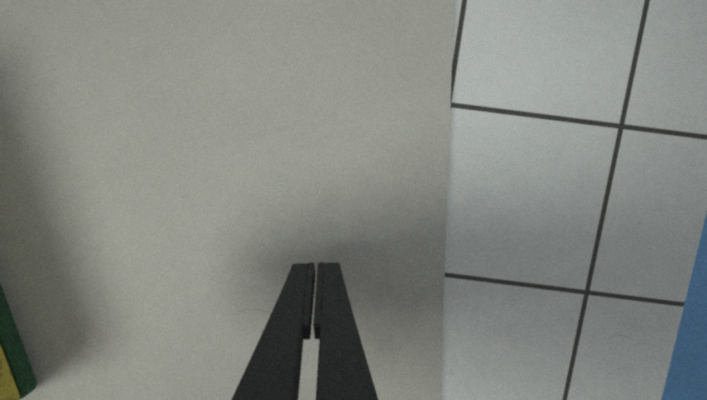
Input: I need the distance from the fingertips to the surface at 680,93. Answer in millimetres. Just the number.
Output: 117
Input: The surface at 55,181 left of the gripper? (yes/no)
Output: yes
Input: In a straight line, how far is the surface at 448,167 from the fingertips in millimetres? Just the number.
Output: 49
Input: How far is the surface at 55,181 in front of your fingers, counting only the direction they point in millimetres? Just the number.
Output: 23
